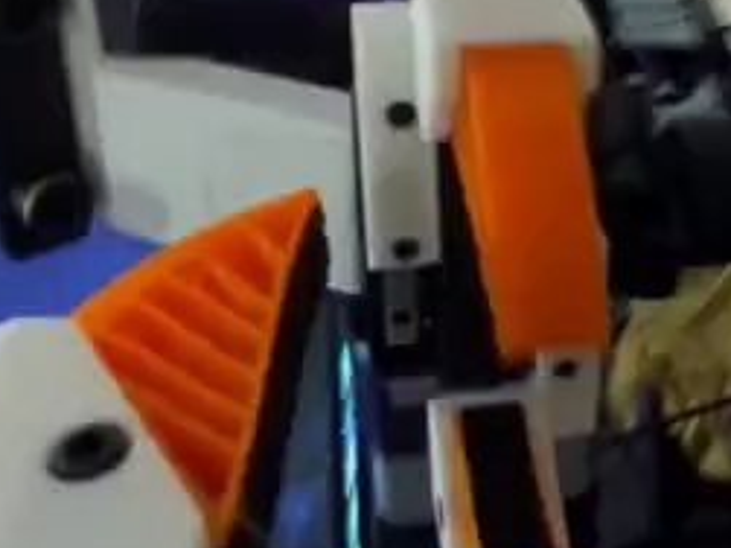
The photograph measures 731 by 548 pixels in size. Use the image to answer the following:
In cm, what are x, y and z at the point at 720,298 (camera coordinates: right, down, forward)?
(53.6, 4.2, 156.9)

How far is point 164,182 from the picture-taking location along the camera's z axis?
32.8cm

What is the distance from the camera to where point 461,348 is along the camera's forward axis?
0.303 meters

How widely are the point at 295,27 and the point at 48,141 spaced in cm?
8.0

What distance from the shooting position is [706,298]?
158.5cm

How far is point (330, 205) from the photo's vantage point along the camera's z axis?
0.301 meters

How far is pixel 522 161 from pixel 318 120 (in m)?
0.109

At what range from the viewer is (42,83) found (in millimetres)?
327

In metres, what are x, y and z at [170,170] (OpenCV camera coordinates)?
(-0.055, -0.031, 0.324)

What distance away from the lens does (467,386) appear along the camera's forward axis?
12.18 inches

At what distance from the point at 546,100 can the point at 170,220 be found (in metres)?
0.165

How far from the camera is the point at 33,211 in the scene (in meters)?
0.342

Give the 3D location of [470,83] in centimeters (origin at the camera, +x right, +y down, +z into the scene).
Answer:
(1.9, -3.6, 19.9)

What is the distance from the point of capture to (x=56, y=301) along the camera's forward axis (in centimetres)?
246.1

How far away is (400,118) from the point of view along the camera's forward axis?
261 millimetres
